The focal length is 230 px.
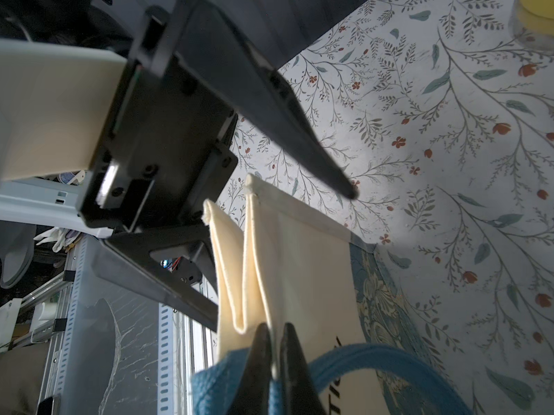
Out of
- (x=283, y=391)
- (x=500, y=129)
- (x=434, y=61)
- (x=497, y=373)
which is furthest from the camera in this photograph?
(x=434, y=61)

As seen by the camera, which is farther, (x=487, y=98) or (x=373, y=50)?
(x=373, y=50)

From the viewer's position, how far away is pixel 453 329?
0.24m

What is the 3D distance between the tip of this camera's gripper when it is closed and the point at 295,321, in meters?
0.02

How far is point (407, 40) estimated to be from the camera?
0.36 metres

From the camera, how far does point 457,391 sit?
224 mm

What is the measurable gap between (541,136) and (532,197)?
0.07m

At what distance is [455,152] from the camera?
11.13 inches

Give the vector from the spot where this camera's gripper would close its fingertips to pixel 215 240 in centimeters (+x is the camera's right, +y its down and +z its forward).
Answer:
(-3.3, -3.3, 2.4)

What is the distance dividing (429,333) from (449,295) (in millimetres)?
43

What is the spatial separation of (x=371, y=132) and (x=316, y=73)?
175mm

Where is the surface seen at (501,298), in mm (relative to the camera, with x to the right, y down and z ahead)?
(219, 83, 227)

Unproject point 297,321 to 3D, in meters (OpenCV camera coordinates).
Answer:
(0.010, 0.050, 0.111)

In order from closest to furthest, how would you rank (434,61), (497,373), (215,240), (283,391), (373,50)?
1. (283,391)
2. (215,240)
3. (497,373)
4. (434,61)
5. (373,50)

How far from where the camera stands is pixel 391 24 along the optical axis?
38.5 cm

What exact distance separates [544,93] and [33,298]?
1.23m

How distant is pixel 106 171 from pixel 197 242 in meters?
0.06

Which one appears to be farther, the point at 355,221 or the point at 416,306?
the point at 355,221

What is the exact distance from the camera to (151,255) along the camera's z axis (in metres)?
0.12

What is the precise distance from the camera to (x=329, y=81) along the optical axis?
0.42 meters

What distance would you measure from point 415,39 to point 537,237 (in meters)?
0.30

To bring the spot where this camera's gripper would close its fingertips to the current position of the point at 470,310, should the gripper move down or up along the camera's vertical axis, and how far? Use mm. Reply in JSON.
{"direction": "down", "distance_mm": 48}

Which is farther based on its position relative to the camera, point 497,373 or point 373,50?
point 373,50

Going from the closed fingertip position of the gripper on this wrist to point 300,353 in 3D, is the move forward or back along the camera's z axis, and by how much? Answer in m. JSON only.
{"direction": "back", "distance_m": 0.020}

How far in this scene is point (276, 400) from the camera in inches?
2.91

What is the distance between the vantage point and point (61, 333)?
63.3cm

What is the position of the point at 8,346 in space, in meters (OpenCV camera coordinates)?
(-0.773, 0.375, 0.680)
